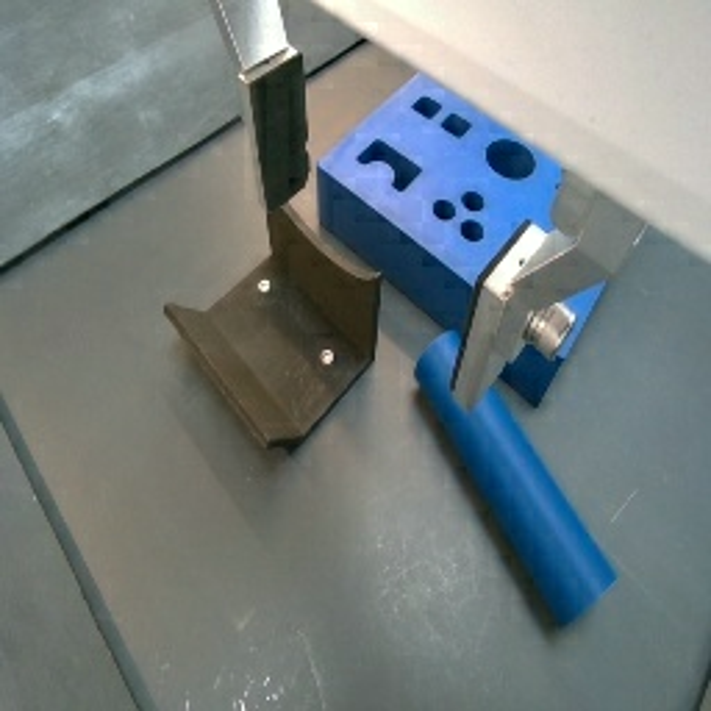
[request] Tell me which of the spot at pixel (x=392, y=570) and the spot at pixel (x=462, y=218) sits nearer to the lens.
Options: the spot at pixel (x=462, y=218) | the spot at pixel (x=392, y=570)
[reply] the spot at pixel (x=392, y=570)
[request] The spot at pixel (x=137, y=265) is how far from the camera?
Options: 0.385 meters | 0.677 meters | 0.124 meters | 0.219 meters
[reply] 0.385 meters
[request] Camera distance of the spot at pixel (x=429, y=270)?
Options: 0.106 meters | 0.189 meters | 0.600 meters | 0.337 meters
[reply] 0.337 meters
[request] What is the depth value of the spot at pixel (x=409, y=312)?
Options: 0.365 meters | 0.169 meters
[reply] 0.365 meters
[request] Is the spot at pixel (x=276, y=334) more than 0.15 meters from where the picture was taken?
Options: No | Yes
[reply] Yes
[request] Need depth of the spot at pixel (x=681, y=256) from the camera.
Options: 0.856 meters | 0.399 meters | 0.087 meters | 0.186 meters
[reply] 0.399 meters
